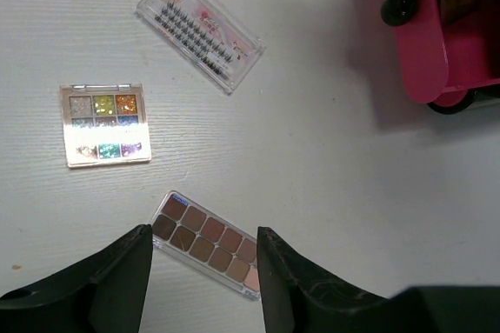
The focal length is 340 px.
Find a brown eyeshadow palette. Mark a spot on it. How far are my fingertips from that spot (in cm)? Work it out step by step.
Where the fingertips would meet: at (202, 233), depth ~ 14.9 cm
Brown eyeshadow palette: at (190, 233), depth ~ 31.9 cm
Ahead = object depth - fingertip depth = 31.9 - 14.9 = 17.0 cm
Right of the fingertips ~ -1.8 cm
Down from the fingertips ~ 1.9 cm
Total distance = sqrt(ahead**2 + right**2 + down**2) = sqrt(17.0**2 + (-1.8)**2 + 1.9**2) = 17.2 cm
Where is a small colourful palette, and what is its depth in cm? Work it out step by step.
Position in the image: (104, 117)
Edge pixels: (63, 127), (146, 120)
Span in the image = sqrt((146 - 63)**2 + (127 - 120)**2) = 83 px
Real span ~ 7.1 cm
Depth = focal length * real span / span in the image = 340 * 7.1 / 83 = 29.1 cm
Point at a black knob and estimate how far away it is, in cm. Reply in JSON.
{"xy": [400, 7], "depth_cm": 30.2}
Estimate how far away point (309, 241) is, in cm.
36.1
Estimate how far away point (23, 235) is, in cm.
27.8
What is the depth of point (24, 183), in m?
0.280
